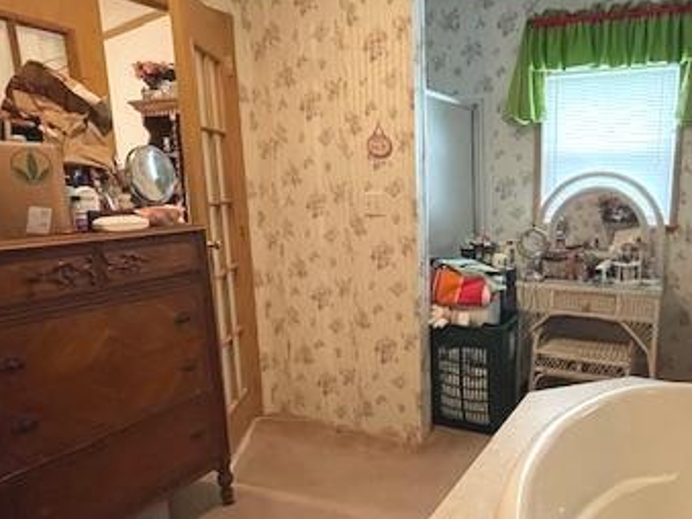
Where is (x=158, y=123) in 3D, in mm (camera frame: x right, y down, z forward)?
(-774, -597, 2557)

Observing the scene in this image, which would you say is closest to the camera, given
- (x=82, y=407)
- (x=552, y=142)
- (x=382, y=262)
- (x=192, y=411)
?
(x=82, y=407)

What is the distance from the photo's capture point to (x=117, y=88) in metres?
3.39

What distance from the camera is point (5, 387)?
4.94ft

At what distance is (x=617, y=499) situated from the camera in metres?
1.36

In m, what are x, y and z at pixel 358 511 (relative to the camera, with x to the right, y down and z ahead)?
(0.07, 0.97, 1.98)

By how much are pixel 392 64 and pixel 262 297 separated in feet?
4.15

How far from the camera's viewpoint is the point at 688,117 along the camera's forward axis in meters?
2.32

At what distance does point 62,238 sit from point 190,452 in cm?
85

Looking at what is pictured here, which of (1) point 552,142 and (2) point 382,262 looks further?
(1) point 552,142

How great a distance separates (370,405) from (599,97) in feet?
6.78

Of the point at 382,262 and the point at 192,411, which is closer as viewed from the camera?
the point at 192,411

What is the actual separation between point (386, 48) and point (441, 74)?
3.24ft

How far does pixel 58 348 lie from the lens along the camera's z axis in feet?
5.22

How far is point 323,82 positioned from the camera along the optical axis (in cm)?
235

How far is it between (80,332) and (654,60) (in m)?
2.72

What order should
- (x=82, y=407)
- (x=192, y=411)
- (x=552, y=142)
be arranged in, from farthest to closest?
1. (x=552, y=142)
2. (x=192, y=411)
3. (x=82, y=407)

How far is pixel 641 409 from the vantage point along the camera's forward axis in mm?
1472

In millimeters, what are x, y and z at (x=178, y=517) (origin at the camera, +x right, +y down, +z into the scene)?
(-579, 962, 2081)

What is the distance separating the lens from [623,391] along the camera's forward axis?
149cm

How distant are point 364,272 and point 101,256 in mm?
1081

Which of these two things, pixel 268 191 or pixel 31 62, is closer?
pixel 31 62

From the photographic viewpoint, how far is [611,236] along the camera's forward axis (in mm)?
2675
